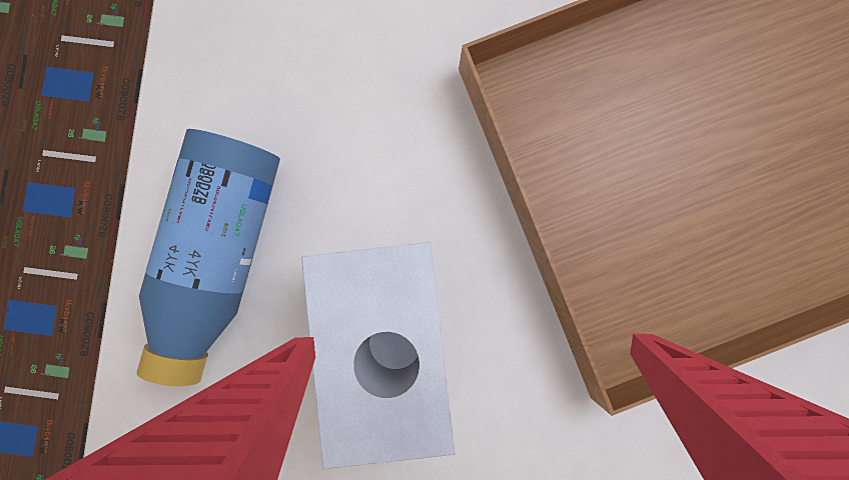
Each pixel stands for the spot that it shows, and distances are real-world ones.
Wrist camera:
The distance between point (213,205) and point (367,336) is 0.10 metres.
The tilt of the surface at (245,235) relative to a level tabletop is 68°.
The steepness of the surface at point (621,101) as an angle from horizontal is 0°.
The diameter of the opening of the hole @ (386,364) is 0.03 metres.
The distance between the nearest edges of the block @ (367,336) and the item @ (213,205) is 0.04 metres.
